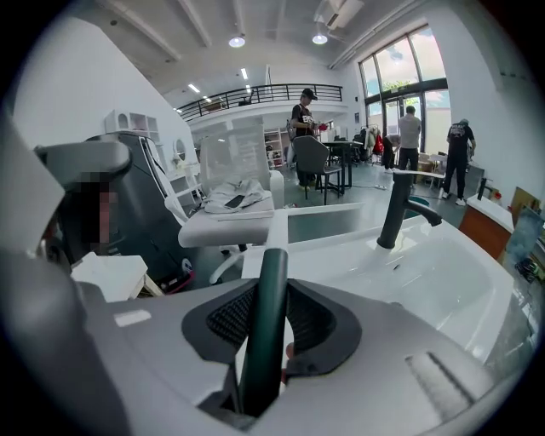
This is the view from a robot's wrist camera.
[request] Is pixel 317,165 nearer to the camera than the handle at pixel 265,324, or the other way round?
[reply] handle at pixel 265,324
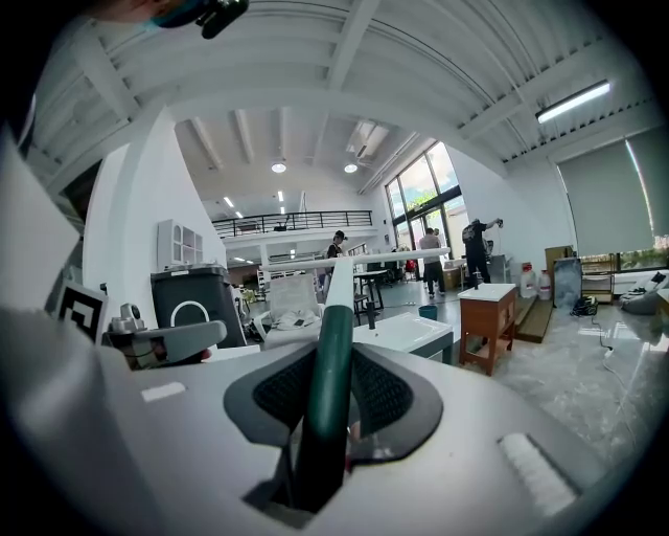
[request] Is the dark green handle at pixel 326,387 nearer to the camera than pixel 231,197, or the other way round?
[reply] dark green handle at pixel 326,387
